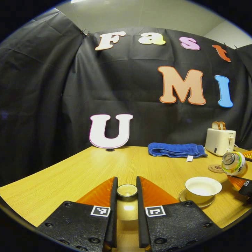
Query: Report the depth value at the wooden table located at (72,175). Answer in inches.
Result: 11 inches
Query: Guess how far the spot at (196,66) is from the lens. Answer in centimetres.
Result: 66 centimetres
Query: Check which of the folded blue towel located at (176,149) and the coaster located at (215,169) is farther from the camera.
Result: the folded blue towel
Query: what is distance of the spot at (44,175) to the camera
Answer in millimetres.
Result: 246 millimetres
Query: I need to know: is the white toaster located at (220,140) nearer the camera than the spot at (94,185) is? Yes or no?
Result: no
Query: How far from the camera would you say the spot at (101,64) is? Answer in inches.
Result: 33 inches
